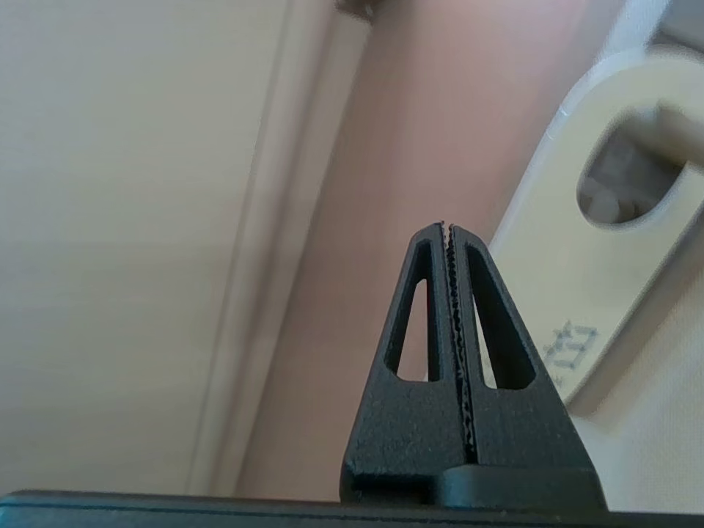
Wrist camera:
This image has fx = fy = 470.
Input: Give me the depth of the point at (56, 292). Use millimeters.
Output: Roughly 518 millimeters from the viewpoint.
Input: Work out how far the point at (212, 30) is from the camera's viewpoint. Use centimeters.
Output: The camera is 43.8 centimeters from the point at (212, 30).
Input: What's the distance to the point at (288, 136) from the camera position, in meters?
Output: About 0.533 meters from the camera.
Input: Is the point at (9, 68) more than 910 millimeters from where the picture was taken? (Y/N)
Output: N
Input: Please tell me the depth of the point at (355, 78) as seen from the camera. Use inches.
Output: Approximately 22.2 inches.
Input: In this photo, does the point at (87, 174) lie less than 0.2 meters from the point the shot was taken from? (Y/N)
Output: N
